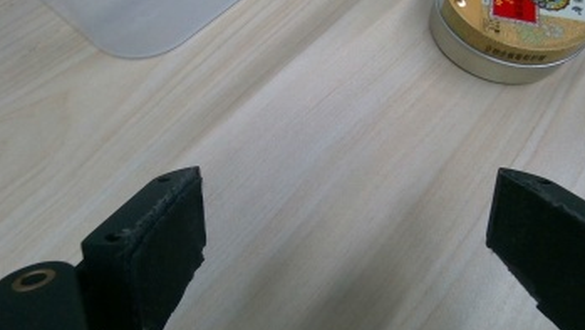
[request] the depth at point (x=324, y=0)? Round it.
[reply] 19 centimetres from the camera.
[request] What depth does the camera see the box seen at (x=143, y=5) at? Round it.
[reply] Somewhere near 19 centimetres.
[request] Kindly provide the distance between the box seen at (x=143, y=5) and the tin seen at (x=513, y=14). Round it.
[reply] That's roughly 17 centimetres.
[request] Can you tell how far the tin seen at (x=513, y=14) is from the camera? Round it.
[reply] 15 centimetres.
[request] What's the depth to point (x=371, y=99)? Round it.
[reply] It's about 16 centimetres away.
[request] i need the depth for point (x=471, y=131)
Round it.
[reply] I'd estimate 15 centimetres.
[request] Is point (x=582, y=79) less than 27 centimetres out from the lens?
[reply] yes
